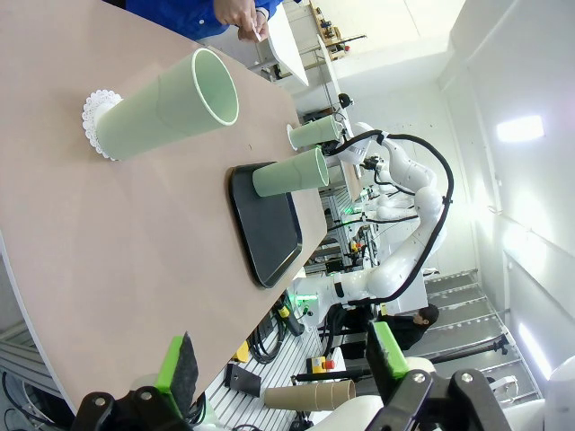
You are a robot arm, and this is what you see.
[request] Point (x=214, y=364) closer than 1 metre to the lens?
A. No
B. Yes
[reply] B. Yes
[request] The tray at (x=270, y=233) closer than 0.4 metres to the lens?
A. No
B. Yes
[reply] A. No
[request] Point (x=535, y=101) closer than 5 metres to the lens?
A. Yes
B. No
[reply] A. Yes
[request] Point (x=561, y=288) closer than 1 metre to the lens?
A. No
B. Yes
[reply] A. No
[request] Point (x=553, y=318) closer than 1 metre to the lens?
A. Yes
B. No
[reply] B. No
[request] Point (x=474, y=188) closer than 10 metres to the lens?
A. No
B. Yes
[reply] B. Yes
